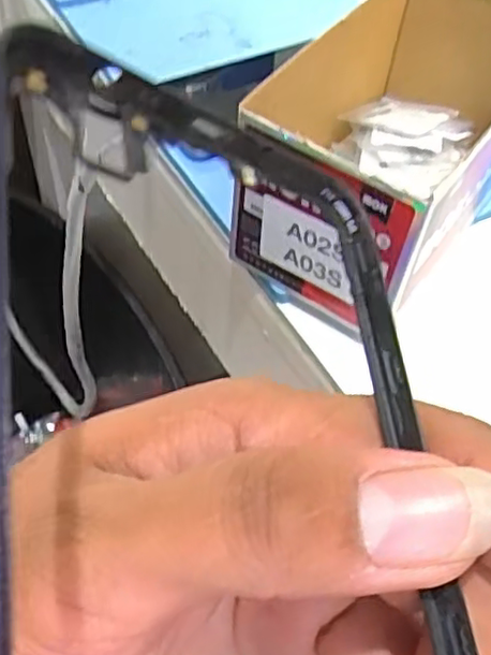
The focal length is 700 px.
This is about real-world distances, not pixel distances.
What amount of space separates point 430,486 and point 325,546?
1.9 centimetres

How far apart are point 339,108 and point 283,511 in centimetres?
35.5

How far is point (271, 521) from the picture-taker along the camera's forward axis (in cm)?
10.0

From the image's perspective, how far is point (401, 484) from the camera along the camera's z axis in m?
0.107

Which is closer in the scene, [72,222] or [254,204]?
[254,204]

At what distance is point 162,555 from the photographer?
0.104 metres

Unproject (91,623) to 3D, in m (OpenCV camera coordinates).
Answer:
(-0.024, 0.046, 0.107)

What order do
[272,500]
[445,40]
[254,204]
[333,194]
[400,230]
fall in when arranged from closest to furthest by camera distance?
[272,500] → [333,194] → [400,230] → [254,204] → [445,40]

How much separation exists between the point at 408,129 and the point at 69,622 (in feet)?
1.200

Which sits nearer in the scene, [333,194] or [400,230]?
[333,194]

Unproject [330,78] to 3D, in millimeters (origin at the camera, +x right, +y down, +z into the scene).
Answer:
(47, -137, 389)

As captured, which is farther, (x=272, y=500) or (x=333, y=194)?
(x=333, y=194)

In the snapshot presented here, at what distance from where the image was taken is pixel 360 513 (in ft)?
0.339

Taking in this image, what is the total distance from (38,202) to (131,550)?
0.748m

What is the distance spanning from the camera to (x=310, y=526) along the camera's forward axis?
101mm

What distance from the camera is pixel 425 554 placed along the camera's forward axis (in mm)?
103

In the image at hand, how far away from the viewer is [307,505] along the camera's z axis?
0.333ft

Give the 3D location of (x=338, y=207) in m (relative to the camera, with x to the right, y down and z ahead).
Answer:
(0.018, -0.023, 0.133)

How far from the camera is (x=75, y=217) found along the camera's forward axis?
0.451 m

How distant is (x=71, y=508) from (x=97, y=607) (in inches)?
0.66

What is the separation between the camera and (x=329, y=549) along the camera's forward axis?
0.332ft

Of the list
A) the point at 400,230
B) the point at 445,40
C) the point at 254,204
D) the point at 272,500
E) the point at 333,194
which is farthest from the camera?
the point at 445,40
